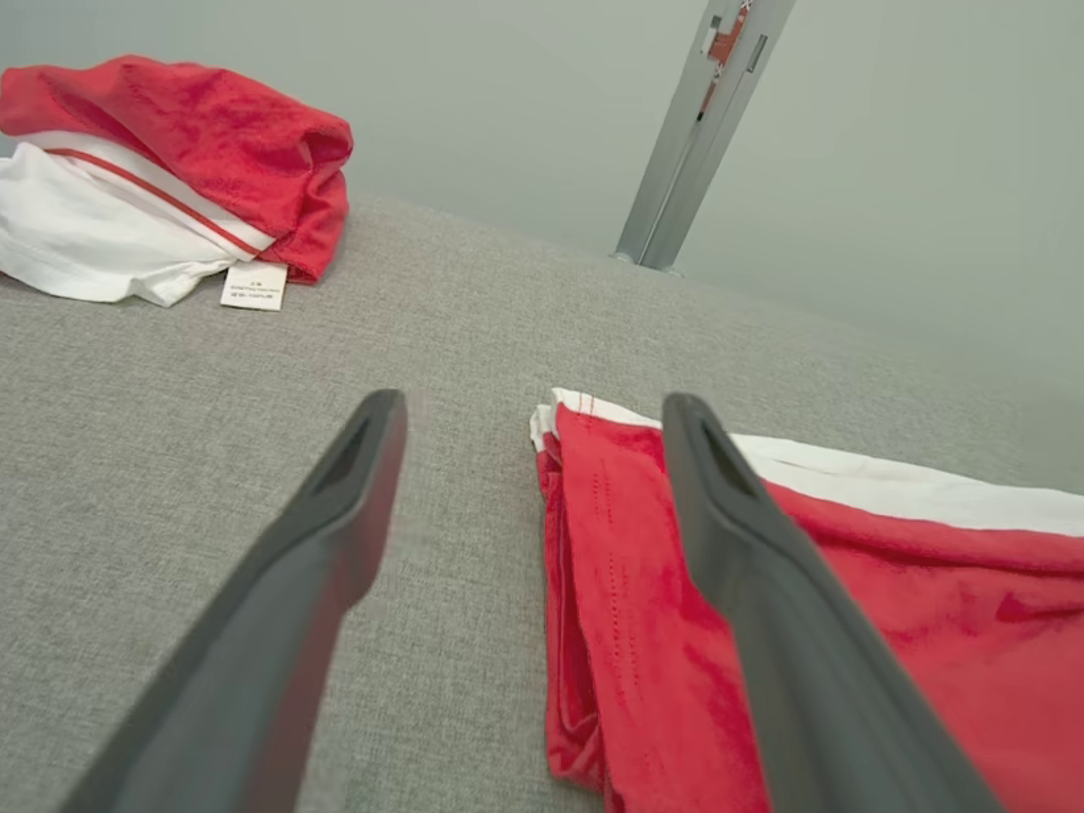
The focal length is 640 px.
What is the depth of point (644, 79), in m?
0.655
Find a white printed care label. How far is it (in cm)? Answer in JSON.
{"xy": [253, 289], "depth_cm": 29.9}
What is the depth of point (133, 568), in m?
0.190
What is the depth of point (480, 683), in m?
0.188
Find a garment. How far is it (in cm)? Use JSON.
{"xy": [171, 173], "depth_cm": 29.0}
